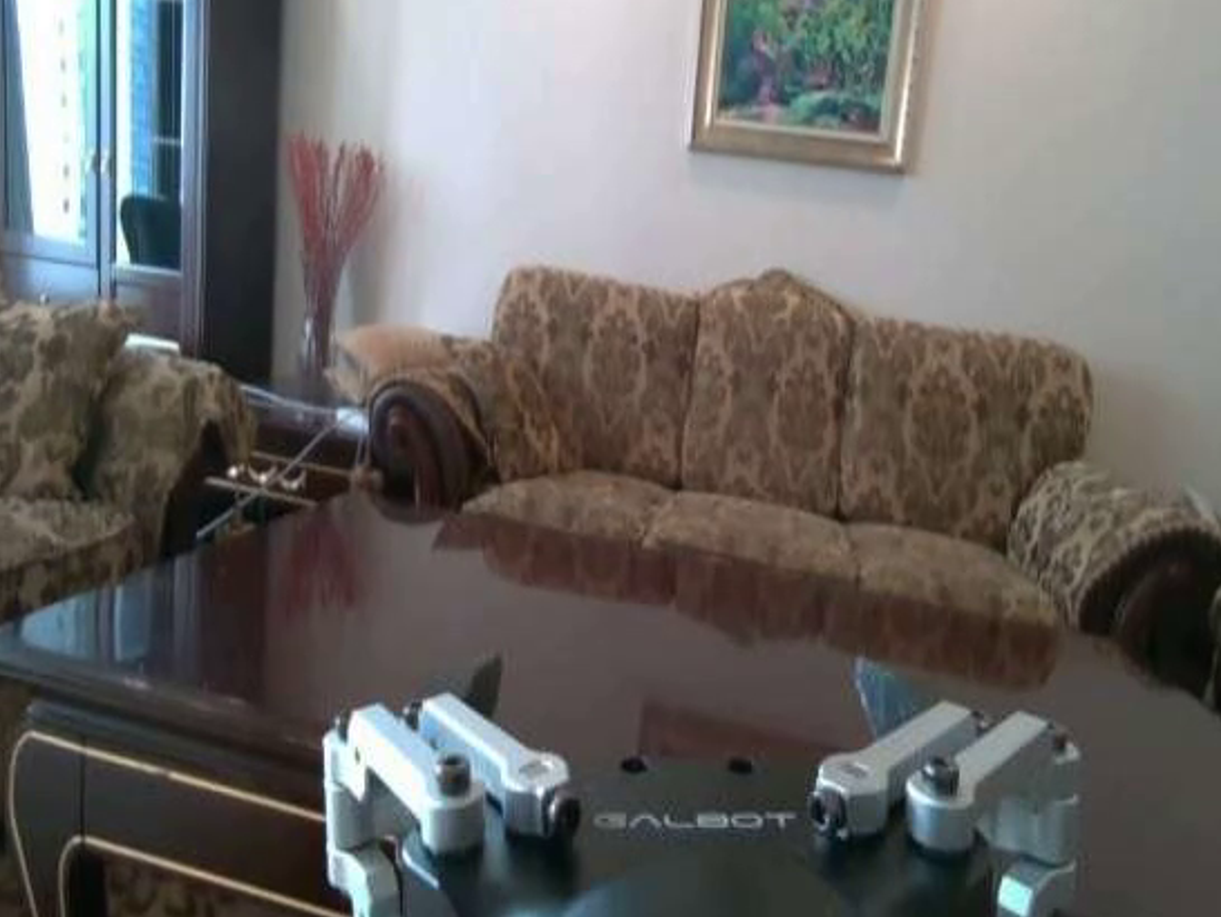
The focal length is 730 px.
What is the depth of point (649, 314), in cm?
253.7
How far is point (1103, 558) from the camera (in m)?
1.71
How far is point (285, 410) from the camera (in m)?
2.40
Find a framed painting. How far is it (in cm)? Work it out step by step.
Location: (808, 77)
Opposite edges: (703, 29), (919, 48)
Size in pixels = sqrt((919 - 703)^2 + (48 - 29)^2) = 217 px
Actual size: about 76.7 cm
Depth = focal length * actual size / size in pixels = 730 * 76.7 / 217 = 258.0 cm
